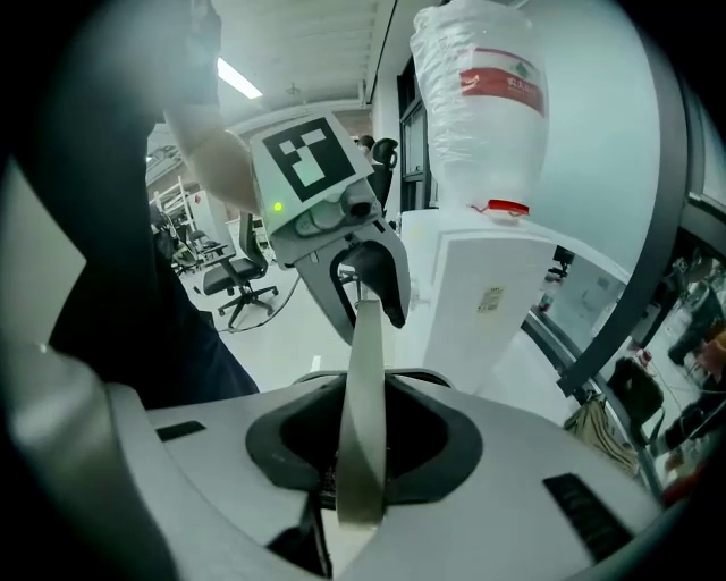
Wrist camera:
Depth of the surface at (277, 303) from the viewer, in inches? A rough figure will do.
Approximately 62 inches

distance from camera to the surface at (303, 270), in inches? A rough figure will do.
Approximately 5 inches

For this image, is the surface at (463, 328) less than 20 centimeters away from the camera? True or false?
False

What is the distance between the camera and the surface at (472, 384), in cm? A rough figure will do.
Approximately 51 centimeters

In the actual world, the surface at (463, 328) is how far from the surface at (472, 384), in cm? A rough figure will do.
Approximately 34 centimeters

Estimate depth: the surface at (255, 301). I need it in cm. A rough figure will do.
Approximately 144 centimeters

